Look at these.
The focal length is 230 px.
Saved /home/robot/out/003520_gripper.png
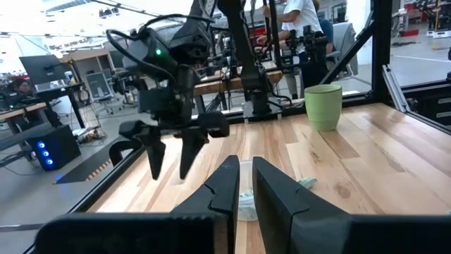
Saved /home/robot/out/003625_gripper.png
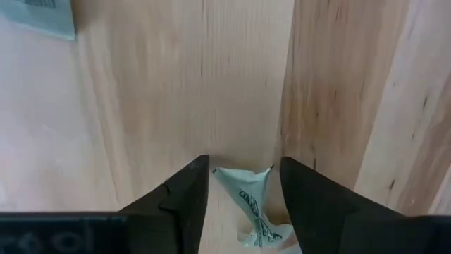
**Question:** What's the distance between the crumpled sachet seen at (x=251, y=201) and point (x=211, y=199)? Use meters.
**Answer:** 0.02 meters

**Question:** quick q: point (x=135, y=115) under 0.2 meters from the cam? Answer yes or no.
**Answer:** yes

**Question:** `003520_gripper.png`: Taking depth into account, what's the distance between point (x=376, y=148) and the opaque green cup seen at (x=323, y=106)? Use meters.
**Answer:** 0.15 meters

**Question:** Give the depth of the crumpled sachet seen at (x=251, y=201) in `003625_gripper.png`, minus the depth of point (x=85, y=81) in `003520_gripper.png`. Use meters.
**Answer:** -4.08 meters

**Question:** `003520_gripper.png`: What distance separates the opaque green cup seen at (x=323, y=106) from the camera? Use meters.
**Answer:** 0.56 meters

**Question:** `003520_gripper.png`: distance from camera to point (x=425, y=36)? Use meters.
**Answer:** 4.32 meters

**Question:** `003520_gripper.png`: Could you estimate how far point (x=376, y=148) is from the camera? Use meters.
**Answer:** 0.46 meters

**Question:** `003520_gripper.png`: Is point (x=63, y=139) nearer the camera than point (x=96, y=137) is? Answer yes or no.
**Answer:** yes

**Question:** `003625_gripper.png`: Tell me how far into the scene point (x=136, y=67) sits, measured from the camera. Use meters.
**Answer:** 0.10 meters

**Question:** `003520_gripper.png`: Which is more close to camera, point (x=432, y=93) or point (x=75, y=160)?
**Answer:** point (x=432, y=93)

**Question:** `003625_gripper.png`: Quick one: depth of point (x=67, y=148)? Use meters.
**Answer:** 0.11 meters

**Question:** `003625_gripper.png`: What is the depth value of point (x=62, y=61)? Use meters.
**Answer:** 0.10 meters

